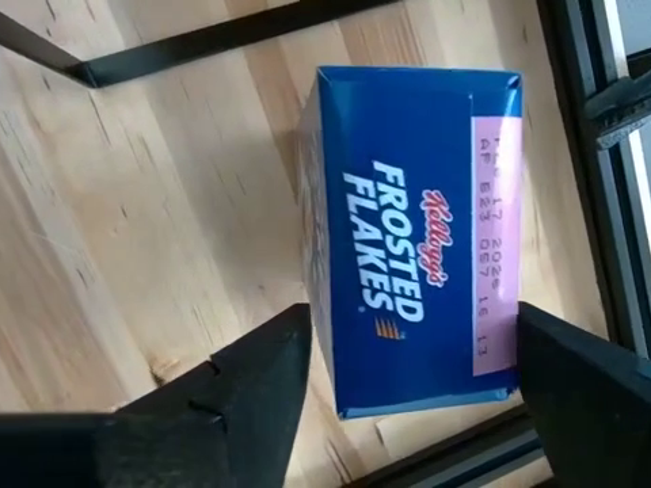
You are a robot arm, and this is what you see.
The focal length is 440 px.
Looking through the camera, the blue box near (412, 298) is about 0.089 m away.
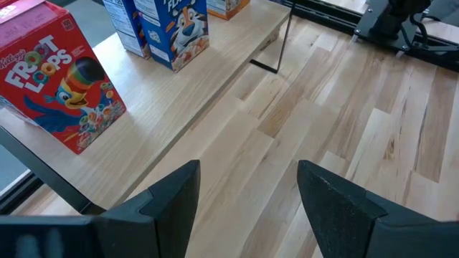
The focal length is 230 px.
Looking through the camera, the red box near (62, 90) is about 0.195 m away.
